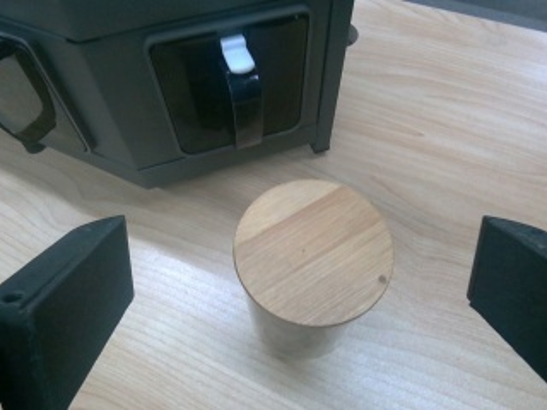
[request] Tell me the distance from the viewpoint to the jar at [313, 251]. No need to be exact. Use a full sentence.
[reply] From the viewpoint of this photo, the jar at [313, 251] is 14 cm away.
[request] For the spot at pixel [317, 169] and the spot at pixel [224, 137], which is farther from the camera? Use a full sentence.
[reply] Comparing the spot at pixel [317, 169] with the spot at pixel [224, 137], the object at greater depth is the spot at pixel [317, 169].
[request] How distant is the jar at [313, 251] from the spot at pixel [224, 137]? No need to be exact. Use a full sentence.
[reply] The distance from the spot at pixel [224, 137] to the jar at [313, 251] is 11 cm.
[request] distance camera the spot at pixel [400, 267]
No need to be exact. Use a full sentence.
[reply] From where the picture was taken, the spot at pixel [400, 267] is about 24 cm away.
